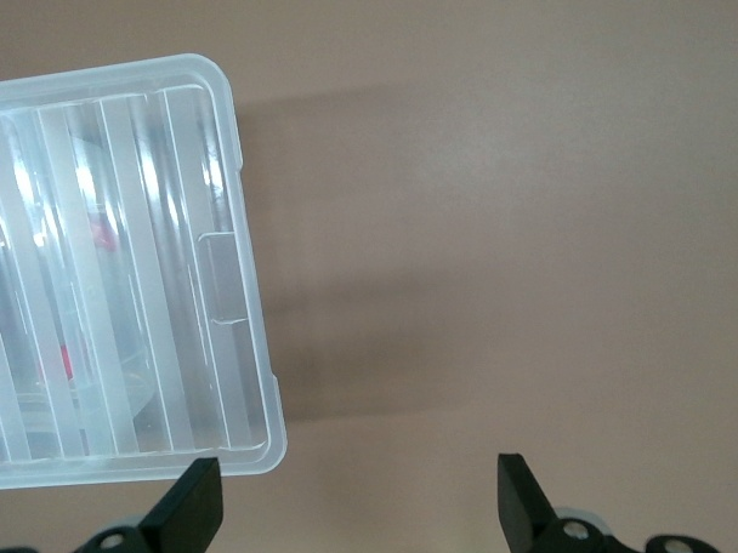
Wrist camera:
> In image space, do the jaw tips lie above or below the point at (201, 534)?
In the 2D image, the jaw tips are above the point at (201, 534).
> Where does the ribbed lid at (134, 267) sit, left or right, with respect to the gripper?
left
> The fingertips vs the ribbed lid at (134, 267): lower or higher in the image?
In the image, the fingertips appear lower than the ribbed lid at (134, 267).
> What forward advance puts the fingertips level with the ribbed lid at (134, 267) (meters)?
The ribbed lid at (134, 267): 0.321 m.
